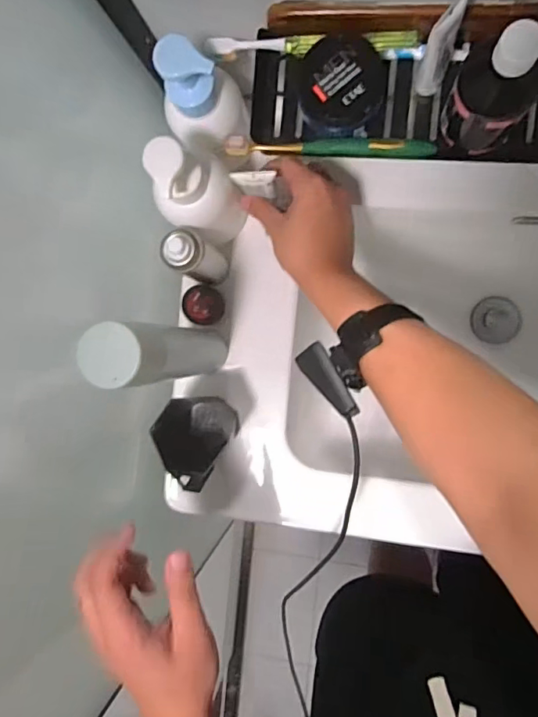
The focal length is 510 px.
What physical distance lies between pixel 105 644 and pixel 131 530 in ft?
0.259

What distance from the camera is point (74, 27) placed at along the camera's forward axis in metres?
0.463

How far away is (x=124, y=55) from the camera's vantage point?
0.507 metres

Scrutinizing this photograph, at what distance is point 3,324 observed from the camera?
49.7 cm

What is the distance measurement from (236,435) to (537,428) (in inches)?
14.60

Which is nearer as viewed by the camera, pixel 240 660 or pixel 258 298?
pixel 258 298

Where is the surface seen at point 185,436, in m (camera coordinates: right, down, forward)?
(-0.103, 0.097, 0.630)

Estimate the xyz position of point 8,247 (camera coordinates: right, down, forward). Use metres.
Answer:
(-0.251, -0.106, 0.491)

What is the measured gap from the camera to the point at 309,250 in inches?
18.47

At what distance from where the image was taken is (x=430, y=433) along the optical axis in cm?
35.9

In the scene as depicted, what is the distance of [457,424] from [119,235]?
1.410 ft

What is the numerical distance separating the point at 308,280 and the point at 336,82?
163mm

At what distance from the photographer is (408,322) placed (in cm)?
40.7

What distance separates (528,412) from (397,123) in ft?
0.941

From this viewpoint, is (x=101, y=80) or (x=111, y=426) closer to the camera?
(x=101, y=80)

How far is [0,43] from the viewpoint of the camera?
16.60 inches

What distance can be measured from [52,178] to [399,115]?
338 mm

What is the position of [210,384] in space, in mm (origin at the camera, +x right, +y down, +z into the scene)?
(-71, 32, 620)

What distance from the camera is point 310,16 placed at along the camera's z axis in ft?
1.437

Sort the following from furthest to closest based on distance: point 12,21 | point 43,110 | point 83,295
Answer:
1. point 83,295
2. point 43,110
3. point 12,21

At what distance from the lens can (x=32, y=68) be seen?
453mm

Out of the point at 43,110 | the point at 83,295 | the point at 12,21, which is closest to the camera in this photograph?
the point at 12,21

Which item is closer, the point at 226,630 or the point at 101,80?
the point at 101,80
